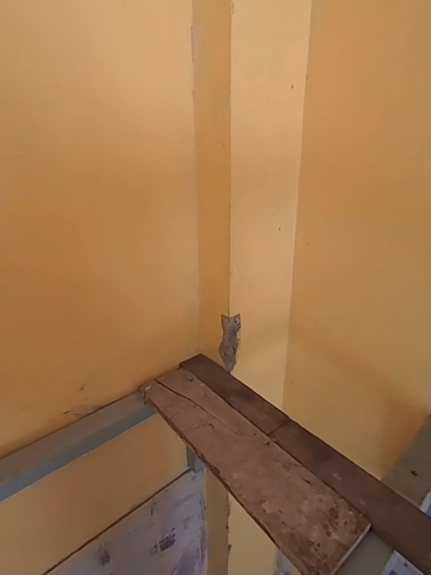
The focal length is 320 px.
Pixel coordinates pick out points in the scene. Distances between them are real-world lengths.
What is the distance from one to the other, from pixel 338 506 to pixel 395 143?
648 millimetres

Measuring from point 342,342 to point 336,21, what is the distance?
2.323ft

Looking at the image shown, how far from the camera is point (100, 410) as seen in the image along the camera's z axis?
2.299ft

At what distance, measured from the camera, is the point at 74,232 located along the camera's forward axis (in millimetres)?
697

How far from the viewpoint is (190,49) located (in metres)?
0.67

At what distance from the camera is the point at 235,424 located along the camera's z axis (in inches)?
24.85

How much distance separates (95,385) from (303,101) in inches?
31.42

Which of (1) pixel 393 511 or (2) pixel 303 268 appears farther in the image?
(2) pixel 303 268

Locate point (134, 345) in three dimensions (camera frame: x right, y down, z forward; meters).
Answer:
(-0.195, 0.140, 0.778)

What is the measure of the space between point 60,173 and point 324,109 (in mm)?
594

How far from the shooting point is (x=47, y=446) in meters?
0.63

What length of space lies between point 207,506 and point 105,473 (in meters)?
0.33

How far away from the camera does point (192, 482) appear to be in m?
0.96

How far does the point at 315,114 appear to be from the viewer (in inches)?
29.37

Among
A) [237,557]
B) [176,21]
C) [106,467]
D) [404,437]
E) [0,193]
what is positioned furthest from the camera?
[237,557]

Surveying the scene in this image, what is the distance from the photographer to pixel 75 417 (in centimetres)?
66.3

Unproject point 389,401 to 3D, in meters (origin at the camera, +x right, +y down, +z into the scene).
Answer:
(0.401, 0.263, 0.754)

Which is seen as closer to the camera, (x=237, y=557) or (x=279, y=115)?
(x=279, y=115)

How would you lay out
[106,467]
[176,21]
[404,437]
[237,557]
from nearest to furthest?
[176,21] < [404,437] < [106,467] < [237,557]

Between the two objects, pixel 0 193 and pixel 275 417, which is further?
pixel 275 417

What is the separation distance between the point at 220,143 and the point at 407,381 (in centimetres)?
64.9

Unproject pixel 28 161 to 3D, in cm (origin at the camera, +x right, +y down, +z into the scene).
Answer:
(-35.2, -23.7, 60.2)

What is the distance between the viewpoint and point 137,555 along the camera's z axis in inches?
34.93
